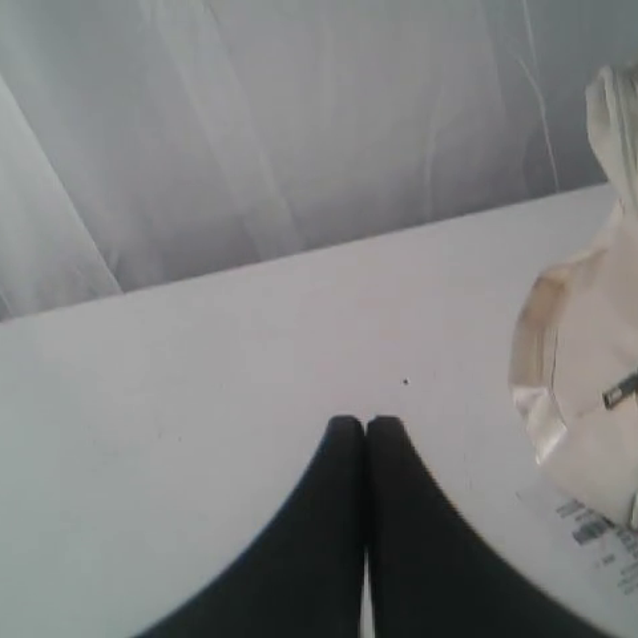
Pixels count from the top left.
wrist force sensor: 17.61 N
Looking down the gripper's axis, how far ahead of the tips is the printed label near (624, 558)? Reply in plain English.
The fingertips would draw even with the printed label near (624, 558) after a forward move of 5.1 inches.
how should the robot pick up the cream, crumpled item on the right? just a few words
pinch a raised fold gently
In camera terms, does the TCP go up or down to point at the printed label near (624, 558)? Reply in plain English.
In the gripper's camera frame, the direction toward the printed label near (624, 558) is down.
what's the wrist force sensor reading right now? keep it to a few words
17.61 N
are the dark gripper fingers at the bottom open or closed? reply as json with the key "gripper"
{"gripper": "closed"}
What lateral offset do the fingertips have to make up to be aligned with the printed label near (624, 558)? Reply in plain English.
The lateral shift required before the jaws line up with the printed label near (624, 558) is 4.6 inches to the right.
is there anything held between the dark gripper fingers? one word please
no
